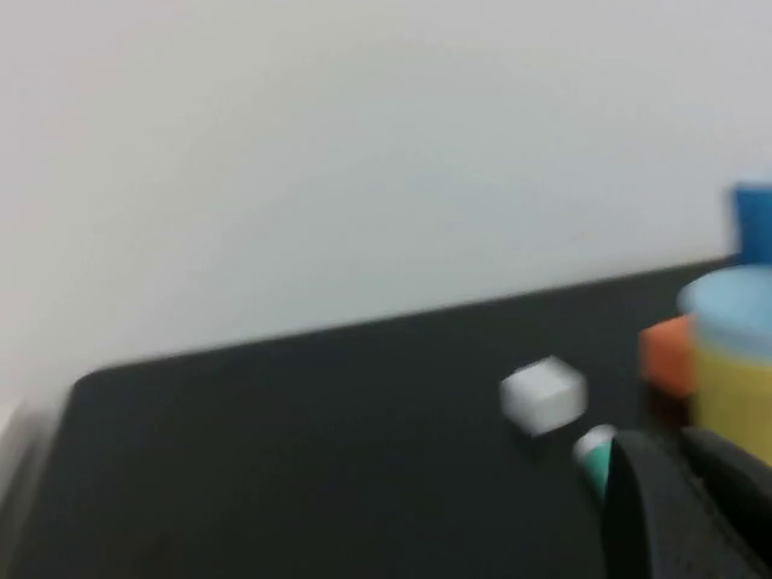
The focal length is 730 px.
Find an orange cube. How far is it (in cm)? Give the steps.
Location: (666, 343)
Edges: (664, 322), (668, 393)
Apparent size = √((668 - 664)² + (393 - 322)²) = 71 px
True size ≈ 5.0 cm
Depth = focal length · true size / apparent size = 730 · 5.0 / 71 = 51.4 cm
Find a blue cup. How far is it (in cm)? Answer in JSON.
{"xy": [754, 192], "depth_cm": 51.2}
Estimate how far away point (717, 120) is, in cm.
67.5
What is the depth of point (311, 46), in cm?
57.2
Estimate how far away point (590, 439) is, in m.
0.447
